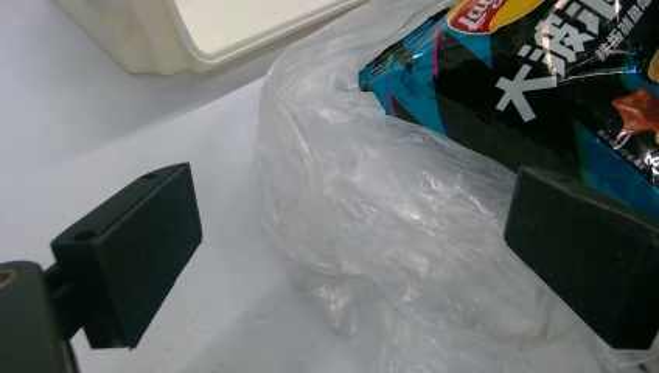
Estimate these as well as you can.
- What depth would a depth sensor at the camera report for the chip bag at (527,86) (cm)? Answer in JSON.
- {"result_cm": 15.2}
- If I'm looking through this camera, how far away is the spot at pixel (414,78) (cm)? Answer in JSON.
- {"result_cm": 18.2}
- Compute the norm of the vector from the spot at pixel (440,241) to the chip bag at (527,86). [cm] Answer in JSON.
- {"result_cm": 8.1}
- What is the depth value of the spot at pixel (440,241) (cm)? Answer in JSON.
- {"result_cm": 15.8}
- The spot at pixel (224,342) and the spot at pixel (224,145): distance (cm)? Answer in JSON.
- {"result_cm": 10.7}
